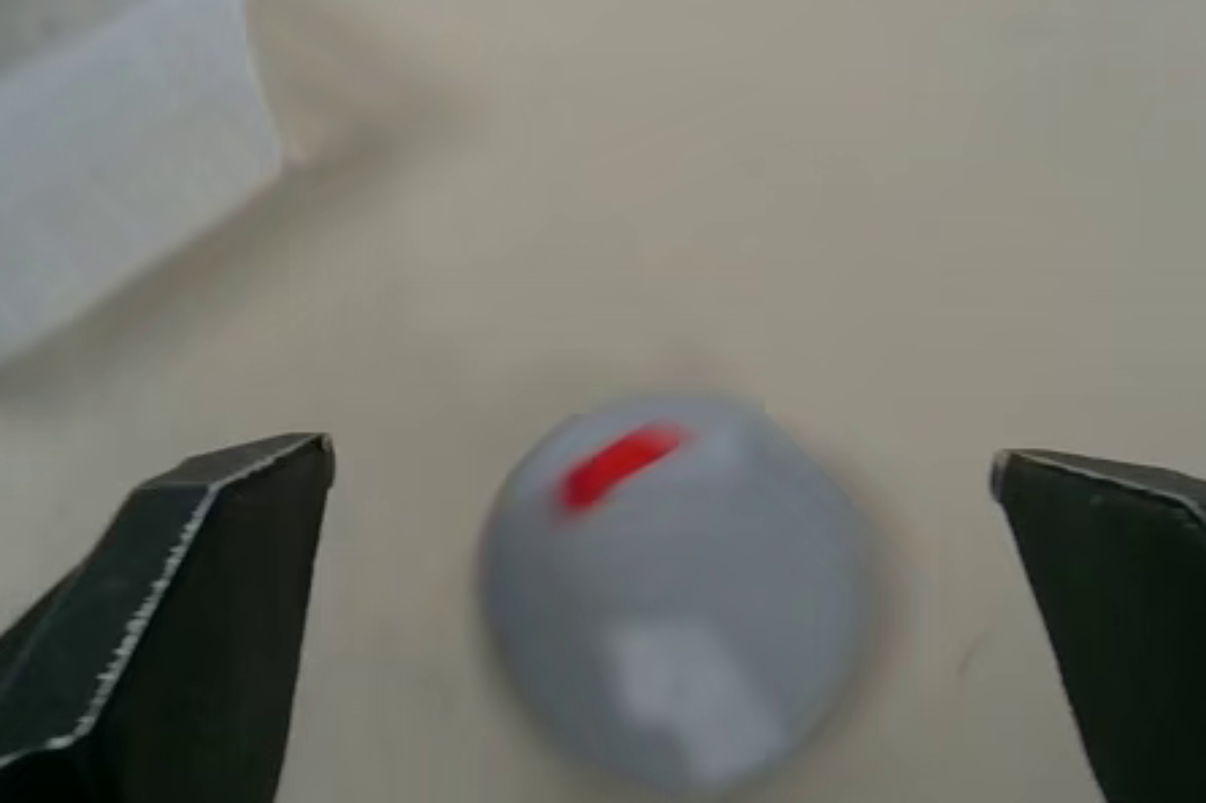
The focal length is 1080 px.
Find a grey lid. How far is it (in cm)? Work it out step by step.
Location: (674, 590)
Edges: (524, 456), (820, 726)
Apparent size = √((820 - 524)² + (726 - 456)²) = 401 px
True size ≈ 6.2 cm
Depth = focal length × true size / apparent size = 1080 × 6.2 / 401 = 16.7 cm
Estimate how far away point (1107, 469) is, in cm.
9.0
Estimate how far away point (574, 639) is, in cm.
15.9
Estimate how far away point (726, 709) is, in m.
0.152
